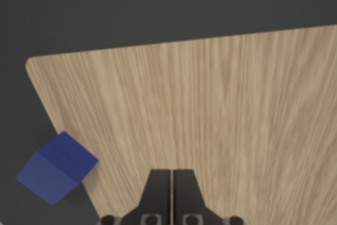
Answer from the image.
(1) From the fingertips, how far forward (along the gripper axis) is the block (centimeters)?
Solution: 3
(2) If I wanted my jaws lined up with the block, how far would I slide sideways (centimeters)?
Solution: left: 8
